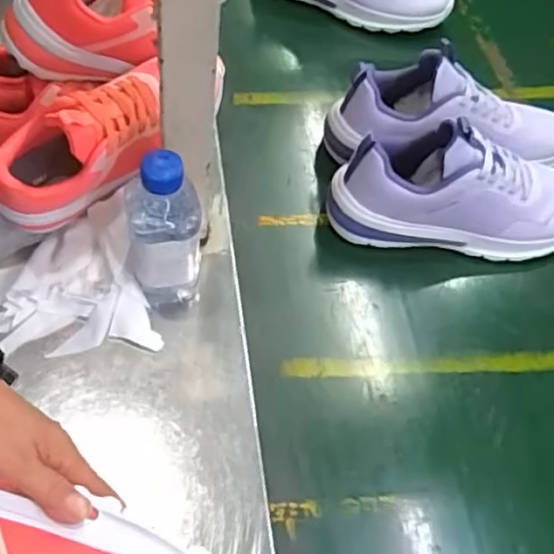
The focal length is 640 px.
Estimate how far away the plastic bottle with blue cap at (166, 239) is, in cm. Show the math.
Edges: (162, 148), (167, 311)
True size: about 13.4 cm
Size in the image = sqrt((167 - 162)^2 + (311 - 148)^2) = 163 px
Depth = focal length * true size / size in the image = 640 * 13.4 / 163 = 52.6 cm
